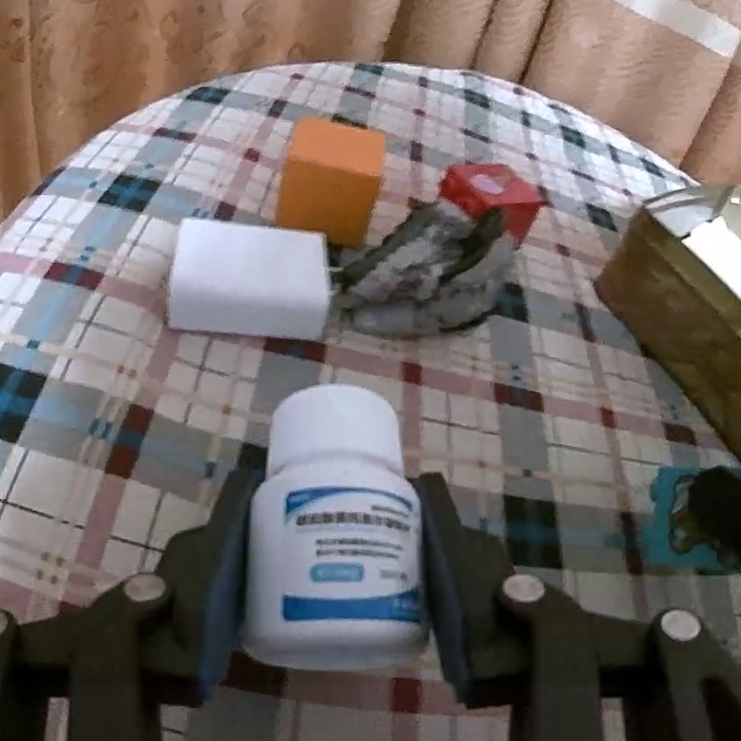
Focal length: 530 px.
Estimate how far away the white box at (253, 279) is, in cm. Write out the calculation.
Actual size ≈ 5.2 cm
Opposite edges: (171, 272), (330, 287)
Apparent size = √((330 - 171)² + (287 - 272)²) = 160 px
Distance = focal length · actual size / apparent size = 530 · 5.2 / 160 = 17.2 cm
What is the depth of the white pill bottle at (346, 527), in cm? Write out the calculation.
Actual size ≈ 3.2 cm
Opposite edges: (250, 527), (421, 527)
Apparent size = 421 - 250 = 171 px
Distance = focal length · actual size / apparent size = 530 · 3.2 / 171 = 9.9 cm
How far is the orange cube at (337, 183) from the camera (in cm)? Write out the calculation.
Actual size ≈ 3.8 cm
Opposite edges: (282, 171), (378, 192)
Apparent size = √((378 - 282)² + (192 - 171)²) = 98 px
Distance = focal length · actual size / apparent size = 530 · 3.8 / 98 = 20.6 cm
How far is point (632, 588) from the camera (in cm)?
14.6
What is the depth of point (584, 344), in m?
0.217
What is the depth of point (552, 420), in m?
0.186
